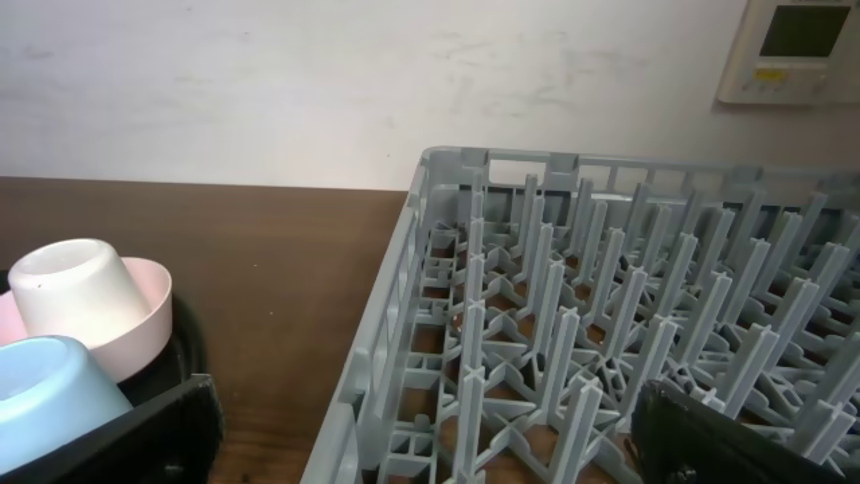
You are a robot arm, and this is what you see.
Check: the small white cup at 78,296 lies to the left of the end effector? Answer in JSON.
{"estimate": true}
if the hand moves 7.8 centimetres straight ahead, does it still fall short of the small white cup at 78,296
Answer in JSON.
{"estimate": true}
